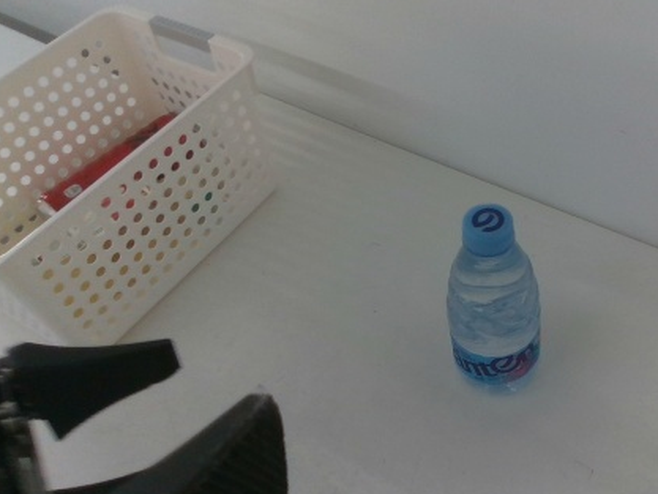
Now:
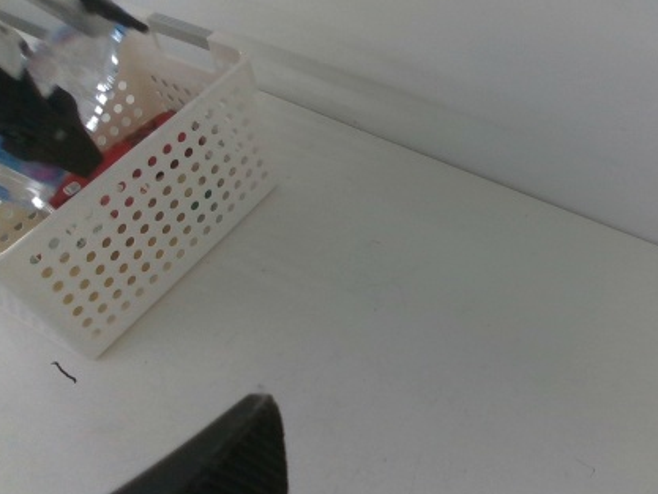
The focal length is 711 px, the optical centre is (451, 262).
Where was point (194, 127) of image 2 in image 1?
[195, 129]
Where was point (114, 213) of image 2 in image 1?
[115, 215]
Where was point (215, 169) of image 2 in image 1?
[215, 171]
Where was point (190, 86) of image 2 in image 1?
[191, 88]
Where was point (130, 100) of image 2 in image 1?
[131, 102]
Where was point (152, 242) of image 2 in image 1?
[152, 244]
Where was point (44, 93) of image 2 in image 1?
moved
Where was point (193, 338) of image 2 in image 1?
[193, 340]
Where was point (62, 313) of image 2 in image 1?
[62, 315]
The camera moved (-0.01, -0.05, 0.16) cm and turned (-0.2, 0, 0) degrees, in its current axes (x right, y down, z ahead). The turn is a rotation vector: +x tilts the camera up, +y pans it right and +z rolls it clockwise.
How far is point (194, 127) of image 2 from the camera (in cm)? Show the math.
Match in image 1: (195, 129)
Lens distortion: small
With the camera's turn undone = (195, 129) rotated by (0.2, 0, 0) degrees = (195, 126)
Shift in x = 195 - 194 = 1 px, too small to triangulate
Depth by eye ≈ 56.1 cm
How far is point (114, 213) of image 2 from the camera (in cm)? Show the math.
Match in image 1: (115, 215)
Lens distortion: small
With the camera's turn undone = (115, 215) rotated by (0.2, 0, 0) degrees = (115, 213)
Shift in x = 115 - 114 = 1 px, too small to triangulate
Depth by eye ≈ 52.1 cm
